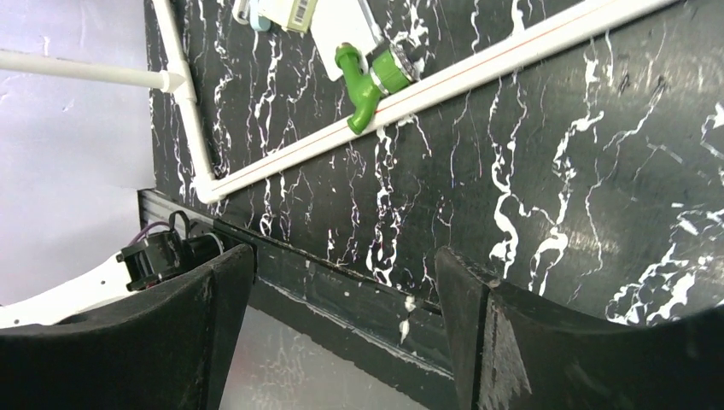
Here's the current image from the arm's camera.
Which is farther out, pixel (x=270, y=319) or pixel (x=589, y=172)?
Pixel (x=270, y=319)
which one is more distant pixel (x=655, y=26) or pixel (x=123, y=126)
Pixel (x=123, y=126)
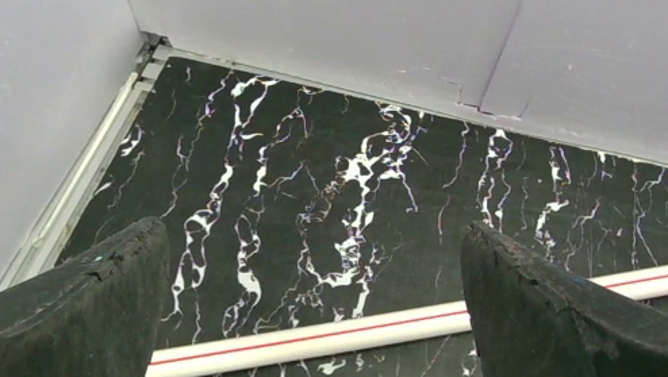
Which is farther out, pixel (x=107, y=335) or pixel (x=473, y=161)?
Pixel (x=473, y=161)
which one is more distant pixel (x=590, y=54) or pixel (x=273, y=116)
Pixel (x=273, y=116)
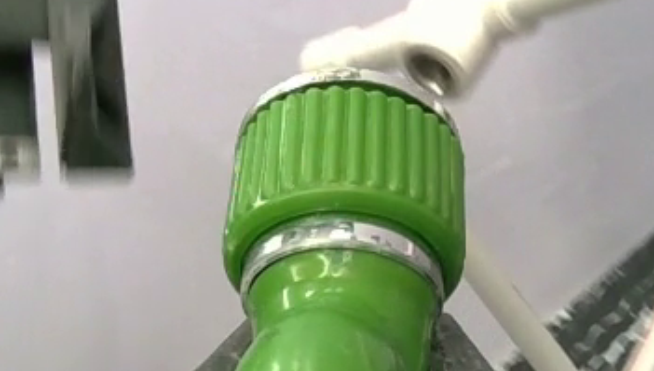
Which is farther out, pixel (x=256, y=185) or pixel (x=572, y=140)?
Pixel (x=572, y=140)
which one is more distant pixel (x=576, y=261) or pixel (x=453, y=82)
Pixel (x=576, y=261)
